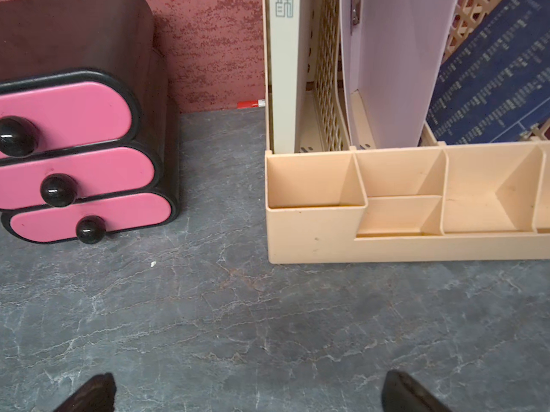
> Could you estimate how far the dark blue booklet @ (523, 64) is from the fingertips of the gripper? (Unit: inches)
Approximately 13.8 in
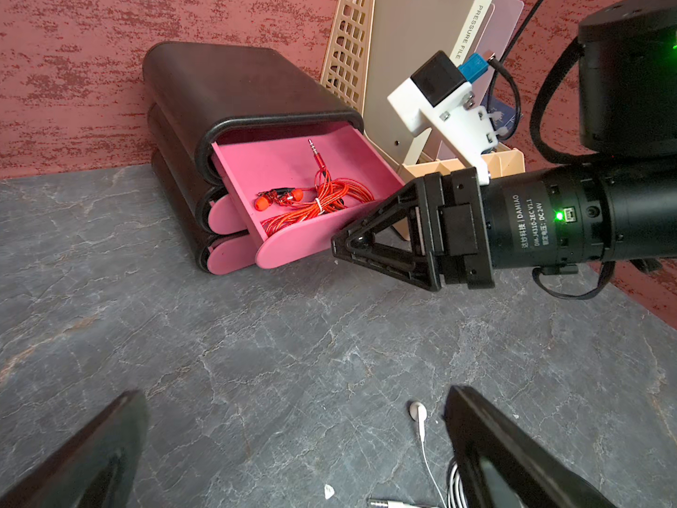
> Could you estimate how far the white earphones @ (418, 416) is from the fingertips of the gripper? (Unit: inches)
Approximately 10.4 in
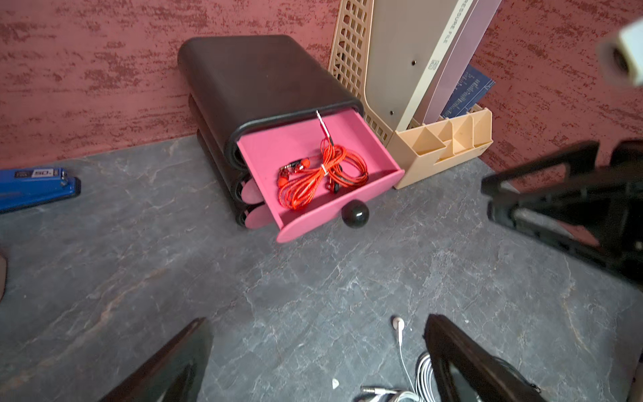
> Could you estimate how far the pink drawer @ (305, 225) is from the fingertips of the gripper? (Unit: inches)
Approximately 5.4 in
